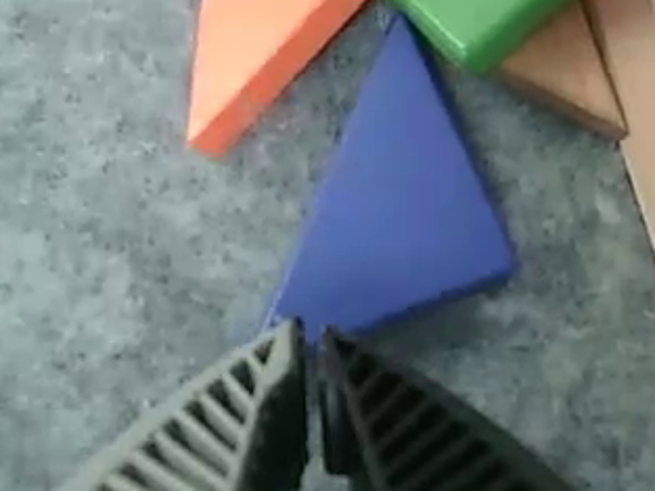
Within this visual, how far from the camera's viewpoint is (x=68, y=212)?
0.517ft

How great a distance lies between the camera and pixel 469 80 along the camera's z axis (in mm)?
161

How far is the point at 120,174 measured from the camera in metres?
0.16

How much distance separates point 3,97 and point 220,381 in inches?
2.86

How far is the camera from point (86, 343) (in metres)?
0.15

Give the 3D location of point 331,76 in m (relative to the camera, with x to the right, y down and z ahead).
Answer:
(0.001, -0.029, 0.162)

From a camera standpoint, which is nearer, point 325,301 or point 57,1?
point 325,301

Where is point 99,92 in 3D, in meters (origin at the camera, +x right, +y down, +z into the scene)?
(-0.038, -0.025, 0.161)

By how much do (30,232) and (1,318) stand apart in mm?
14

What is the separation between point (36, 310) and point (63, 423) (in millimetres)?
18

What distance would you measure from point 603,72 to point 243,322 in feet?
0.24

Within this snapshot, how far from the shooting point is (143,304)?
0.15 m

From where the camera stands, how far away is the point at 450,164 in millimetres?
149

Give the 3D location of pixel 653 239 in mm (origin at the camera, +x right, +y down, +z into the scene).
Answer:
(53, -1, 151)

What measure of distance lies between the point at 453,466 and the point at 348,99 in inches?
3.05

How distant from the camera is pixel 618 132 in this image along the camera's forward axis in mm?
153

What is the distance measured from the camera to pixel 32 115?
16.1 centimetres

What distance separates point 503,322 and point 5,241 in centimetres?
8.1

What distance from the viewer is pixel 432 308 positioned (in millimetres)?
148
